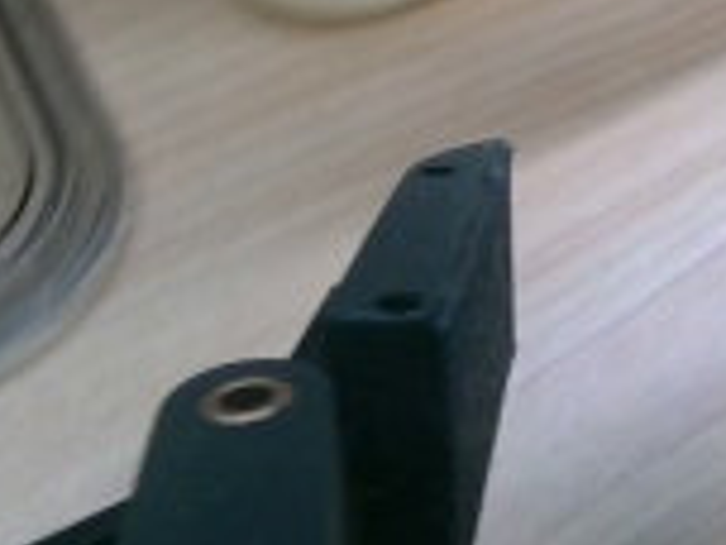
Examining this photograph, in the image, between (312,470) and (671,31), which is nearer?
(312,470)

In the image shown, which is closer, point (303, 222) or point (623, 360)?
point (623, 360)

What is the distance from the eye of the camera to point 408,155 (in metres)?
0.169

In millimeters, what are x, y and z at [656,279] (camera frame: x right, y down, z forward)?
(43, 1, 149)

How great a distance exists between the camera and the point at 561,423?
139 millimetres

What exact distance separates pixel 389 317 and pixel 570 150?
0.097m

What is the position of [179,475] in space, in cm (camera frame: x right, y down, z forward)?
(-1.0, 1.2, 6.7)

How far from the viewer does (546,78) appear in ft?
0.573

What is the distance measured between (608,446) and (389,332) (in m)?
0.070

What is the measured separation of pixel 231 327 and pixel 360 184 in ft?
0.098

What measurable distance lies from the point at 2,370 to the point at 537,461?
0.073 meters

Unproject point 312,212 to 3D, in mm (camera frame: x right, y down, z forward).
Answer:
(-7, -9, 165)

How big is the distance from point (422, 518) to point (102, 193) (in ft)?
0.341

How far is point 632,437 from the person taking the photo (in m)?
0.136

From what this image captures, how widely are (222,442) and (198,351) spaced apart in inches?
3.36

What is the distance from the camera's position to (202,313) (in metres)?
0.157

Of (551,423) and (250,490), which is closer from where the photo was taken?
(250,490)

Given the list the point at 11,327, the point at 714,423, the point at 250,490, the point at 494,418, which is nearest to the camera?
the point at 250,490

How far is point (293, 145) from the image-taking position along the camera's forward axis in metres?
0.173

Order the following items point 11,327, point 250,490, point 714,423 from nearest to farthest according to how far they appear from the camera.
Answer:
point 250,490 → point 714,423 → point 11,327

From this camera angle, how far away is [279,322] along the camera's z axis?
154 mm

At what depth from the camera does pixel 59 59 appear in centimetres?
18.9

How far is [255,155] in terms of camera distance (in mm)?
173
